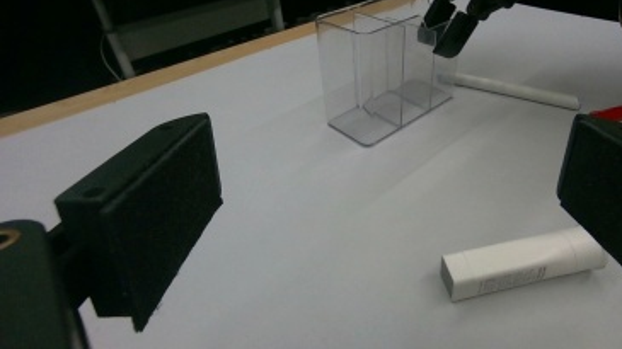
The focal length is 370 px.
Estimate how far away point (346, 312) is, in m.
0.206
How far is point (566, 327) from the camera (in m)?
0.191
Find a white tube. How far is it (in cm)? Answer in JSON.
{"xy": [510, 264], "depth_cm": 20.1}
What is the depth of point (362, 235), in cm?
24.8
